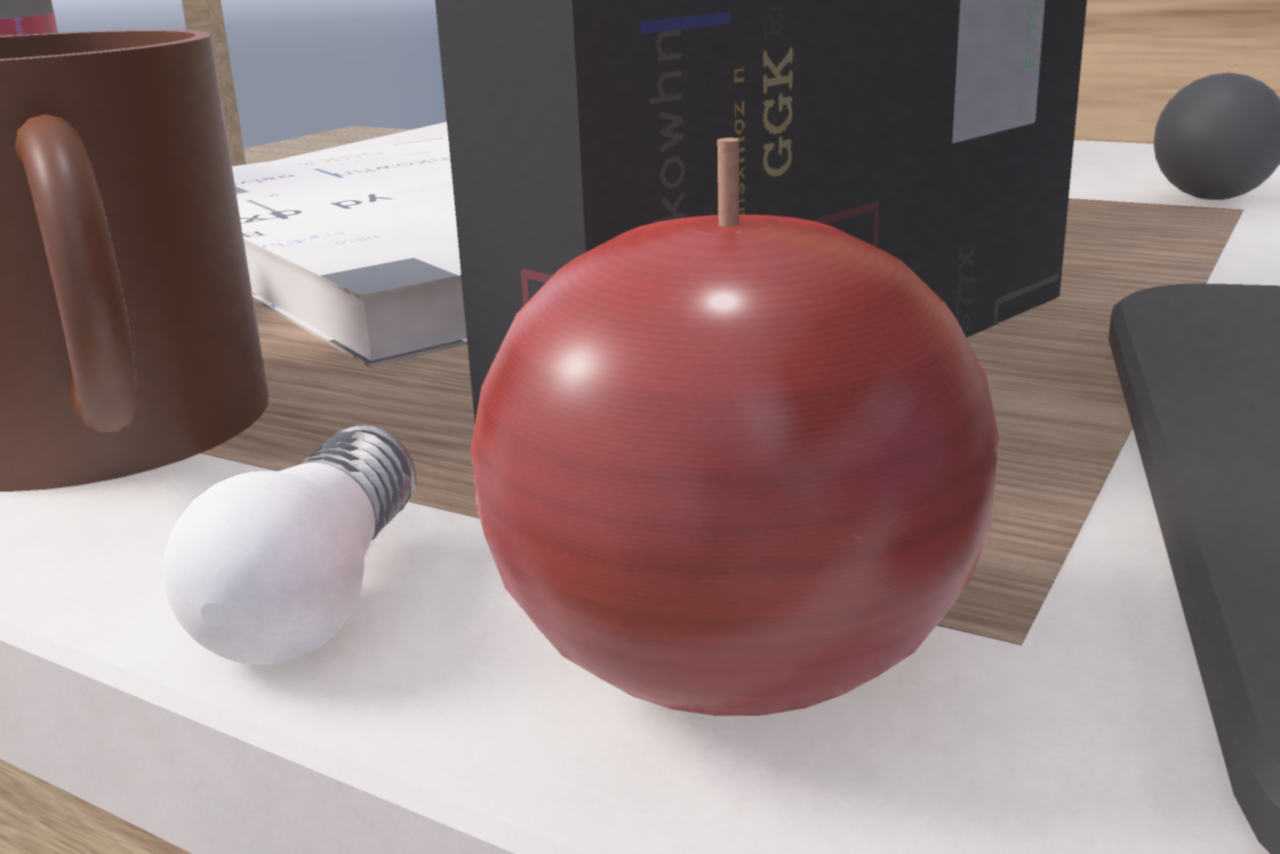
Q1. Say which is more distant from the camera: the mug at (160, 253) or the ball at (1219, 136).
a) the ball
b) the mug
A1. a

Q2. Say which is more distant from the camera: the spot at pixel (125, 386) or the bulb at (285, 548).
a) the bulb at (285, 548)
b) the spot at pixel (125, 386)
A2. b

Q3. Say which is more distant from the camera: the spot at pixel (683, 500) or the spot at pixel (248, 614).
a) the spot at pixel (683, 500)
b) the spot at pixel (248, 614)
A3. b

